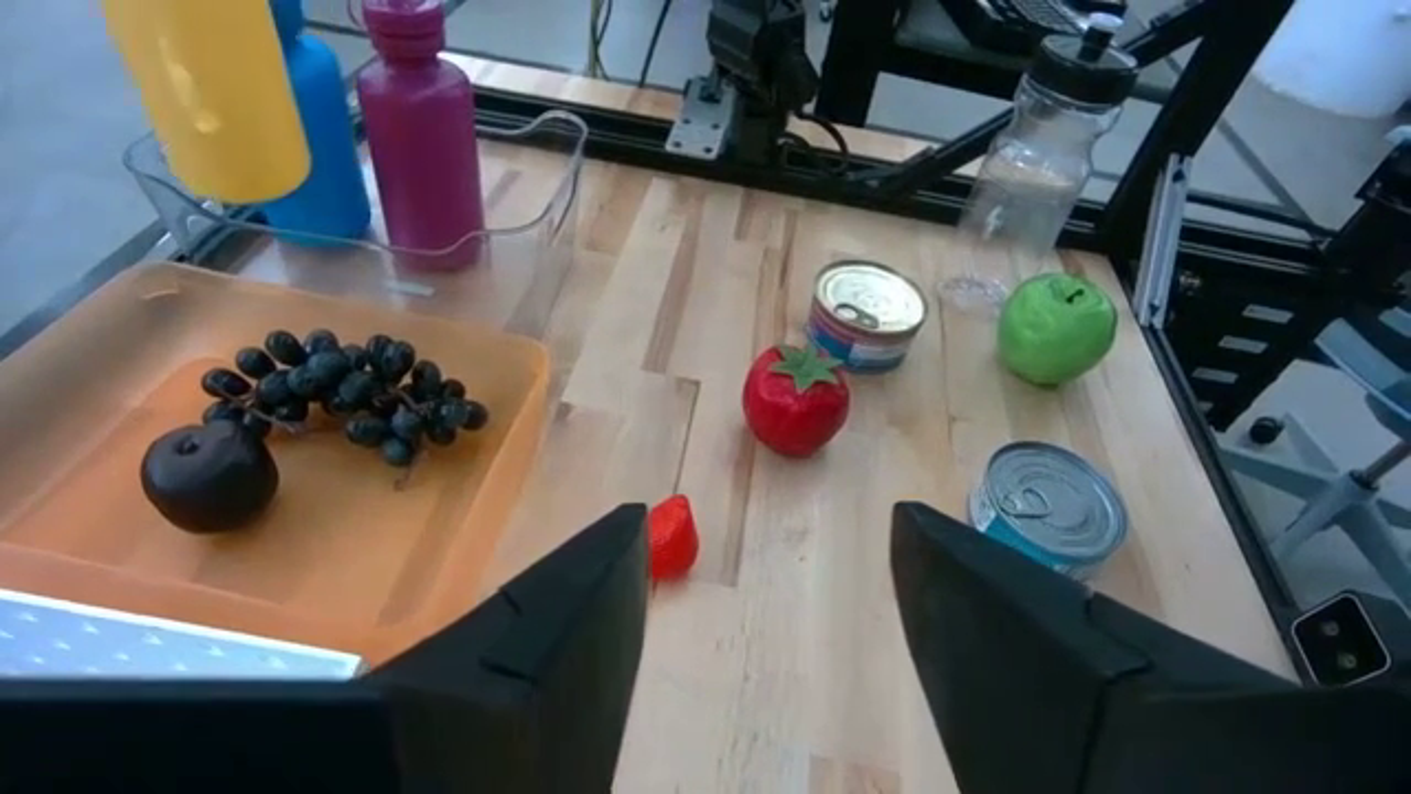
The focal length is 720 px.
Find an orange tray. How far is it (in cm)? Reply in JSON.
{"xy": [349, 574], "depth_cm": 36.5}
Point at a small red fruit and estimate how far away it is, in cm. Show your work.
Pixel: (673, 541)
Edge pixels: (673, 497), (673, 576)
Size in the image = 576 − 497 = 79 px
Physical size ≈ 4.2 cm
Depth = focal length × physical size / size in the image = 720 × 4.2 / 79 = 38.3 cm
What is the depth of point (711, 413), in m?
0.480
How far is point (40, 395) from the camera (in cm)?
37.4
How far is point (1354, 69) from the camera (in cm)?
350.9
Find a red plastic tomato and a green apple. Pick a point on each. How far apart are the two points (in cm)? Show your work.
Red plastic tomato: at (796, 389), depth ≈ 42.2 cm
Green apple: at (1061, 312), depth ≈ 50.1 cm
Gap in the image plane ≈ 20.4 cm
Depth gap = 50.1 − 42.2 = 7.9 cm
Straight-line distance = √(gap in the image plane² + depth gap²) = √(20.4² + 7.9²) = 21.9 cm
